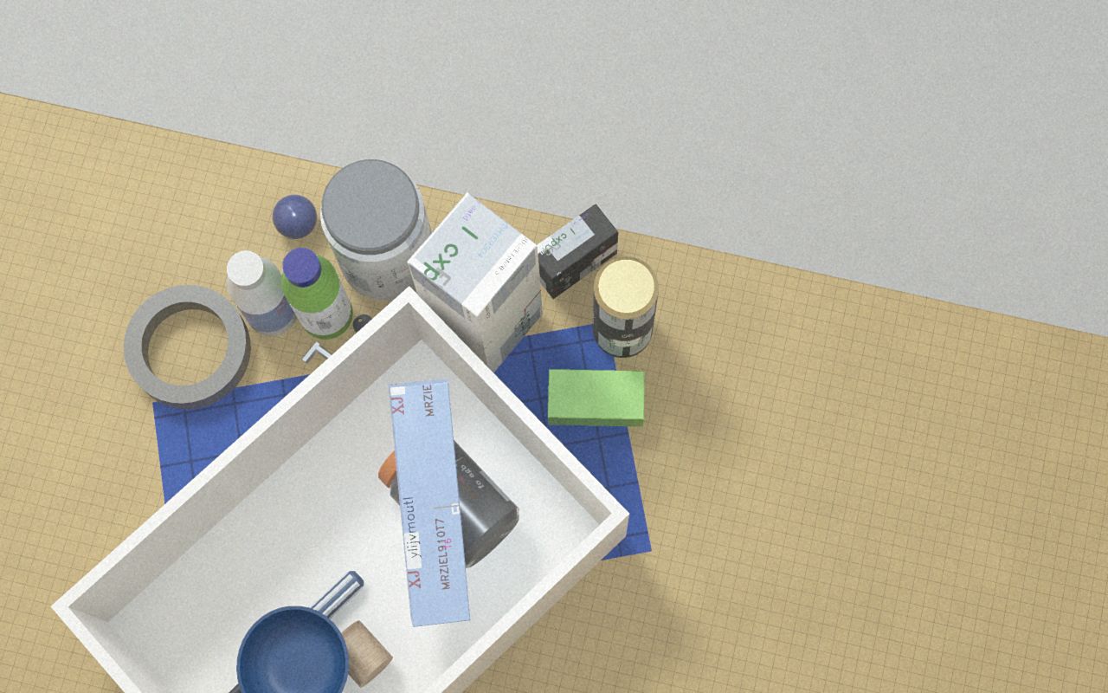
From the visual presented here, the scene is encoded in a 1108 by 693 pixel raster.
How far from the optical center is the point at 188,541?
144.5 cm

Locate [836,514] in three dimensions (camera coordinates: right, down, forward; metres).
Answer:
(0.243, 0.145, 1.466)

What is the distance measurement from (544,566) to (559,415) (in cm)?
12.9

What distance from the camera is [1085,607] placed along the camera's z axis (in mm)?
1442

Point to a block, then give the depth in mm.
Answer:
[595, 398], 1464 mm

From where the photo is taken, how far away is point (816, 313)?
1512mm

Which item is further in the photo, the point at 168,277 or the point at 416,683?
the point at 168,277

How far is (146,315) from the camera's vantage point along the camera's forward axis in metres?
1.50

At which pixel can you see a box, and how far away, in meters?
(429, 502), 1.358 meters

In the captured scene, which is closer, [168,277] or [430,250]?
[430,250]

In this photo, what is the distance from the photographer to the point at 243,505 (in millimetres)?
1472

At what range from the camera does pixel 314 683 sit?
1405mm

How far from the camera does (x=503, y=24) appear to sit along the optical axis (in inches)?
99.01

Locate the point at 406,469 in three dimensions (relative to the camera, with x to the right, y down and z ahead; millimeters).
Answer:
(-117, 97, 1354)

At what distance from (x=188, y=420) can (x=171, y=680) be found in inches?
8.85

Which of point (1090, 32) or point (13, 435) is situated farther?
point (1090, 32)

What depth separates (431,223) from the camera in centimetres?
154.0

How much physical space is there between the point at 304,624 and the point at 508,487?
209mm

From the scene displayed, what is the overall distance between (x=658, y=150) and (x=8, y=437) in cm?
120.8
